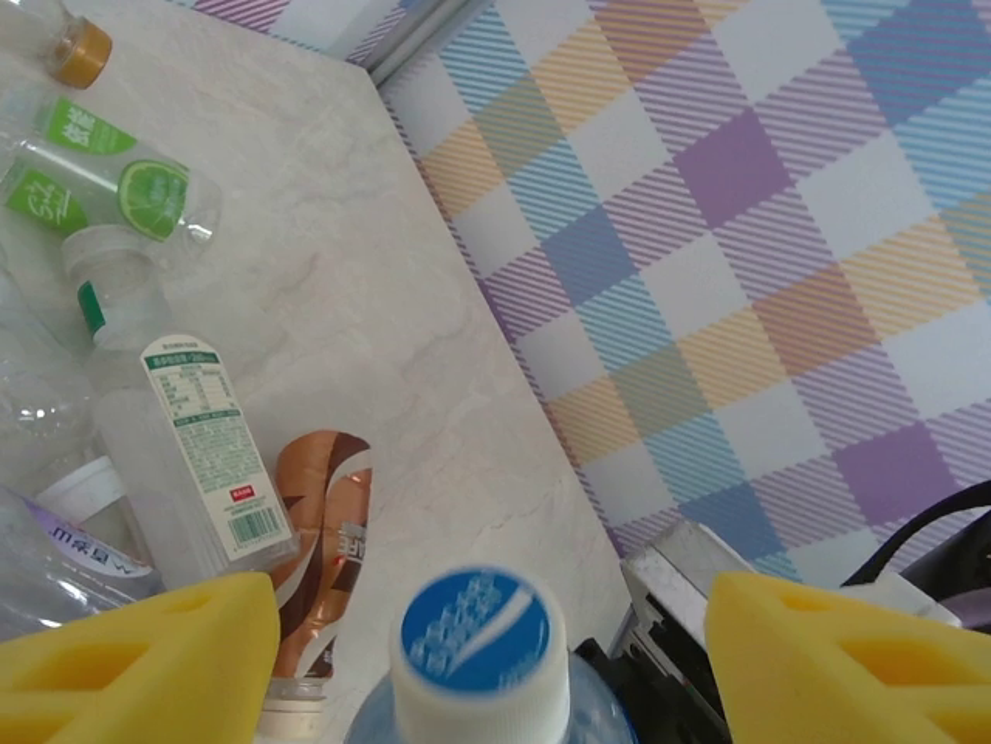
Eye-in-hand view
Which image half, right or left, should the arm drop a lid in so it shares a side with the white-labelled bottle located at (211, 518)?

left

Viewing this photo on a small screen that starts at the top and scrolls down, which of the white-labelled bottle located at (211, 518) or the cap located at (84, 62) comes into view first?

the cap

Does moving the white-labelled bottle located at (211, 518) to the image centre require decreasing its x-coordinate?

no

